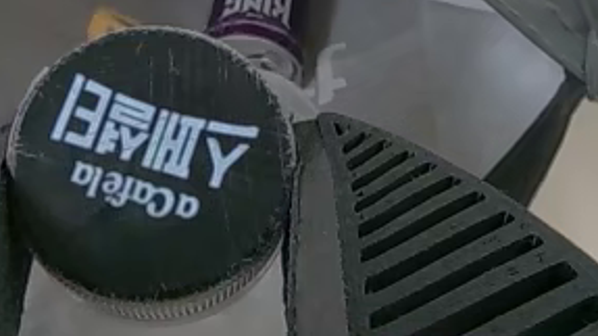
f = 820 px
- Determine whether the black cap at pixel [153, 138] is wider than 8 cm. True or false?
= false
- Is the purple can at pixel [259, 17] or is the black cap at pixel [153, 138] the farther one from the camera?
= purple can
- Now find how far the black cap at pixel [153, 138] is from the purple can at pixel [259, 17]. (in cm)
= 31.8
